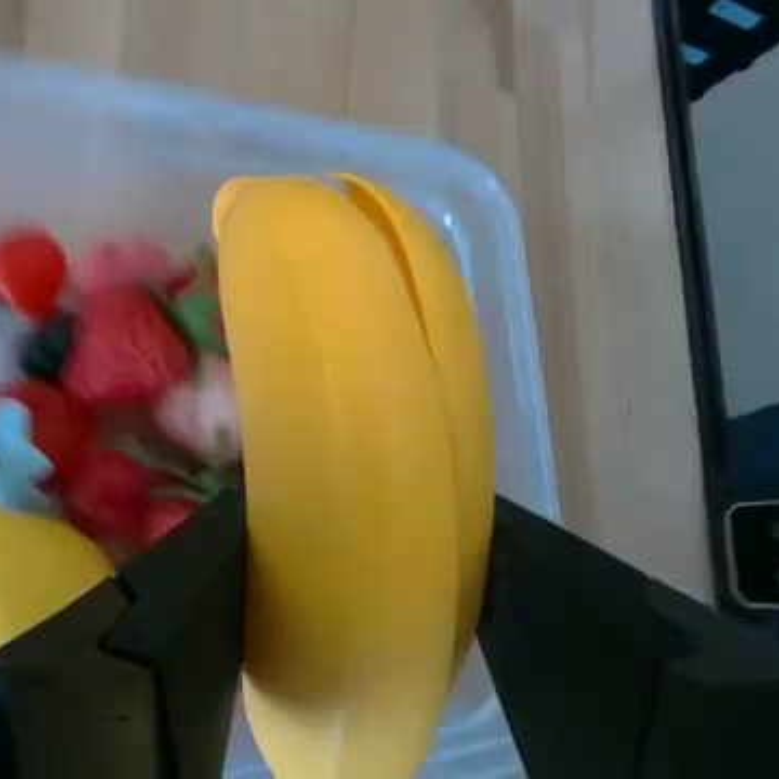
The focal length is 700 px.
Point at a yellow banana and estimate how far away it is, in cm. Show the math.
Location: (353, 598)
Endpoints: (246, 484), (454, 470)
Span in pixels = √((454 - 246)² + (484 - 470)²) = 208 px
Physical span ≈ 2.5 cm
Distance from the camera = focal length × physical span / span in pixels = 700 × 2.5 / 208 = 8.4 cm
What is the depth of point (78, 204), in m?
0.238
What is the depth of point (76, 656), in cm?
5.8
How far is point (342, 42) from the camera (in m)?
0.298
